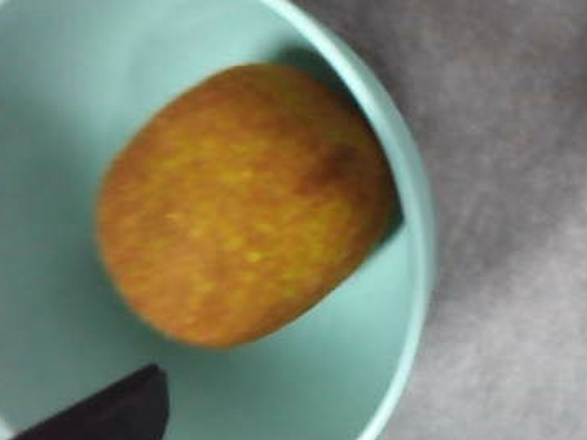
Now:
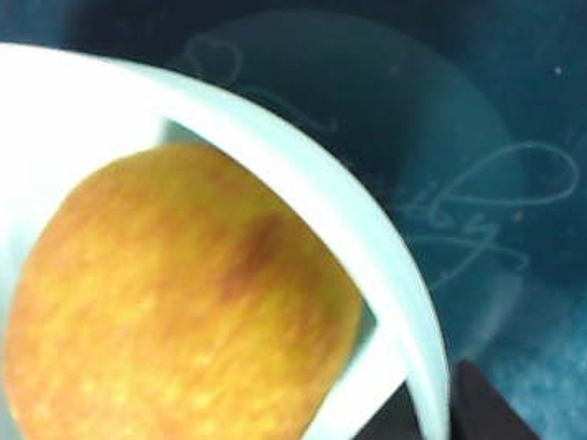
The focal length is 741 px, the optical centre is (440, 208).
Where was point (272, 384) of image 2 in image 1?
moved
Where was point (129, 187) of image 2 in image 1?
moved
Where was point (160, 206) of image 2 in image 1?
moved
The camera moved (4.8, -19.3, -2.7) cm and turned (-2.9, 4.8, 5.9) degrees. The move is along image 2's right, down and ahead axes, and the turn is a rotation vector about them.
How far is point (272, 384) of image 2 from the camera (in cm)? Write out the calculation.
Match in image 1: it moved, so can't triangulate
Estimated depth ≈ 11.9 cm
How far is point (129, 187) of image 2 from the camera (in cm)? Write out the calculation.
Match in image 1: it moved, so can't triangulate
Estimated depth ≈ 11.9 cm
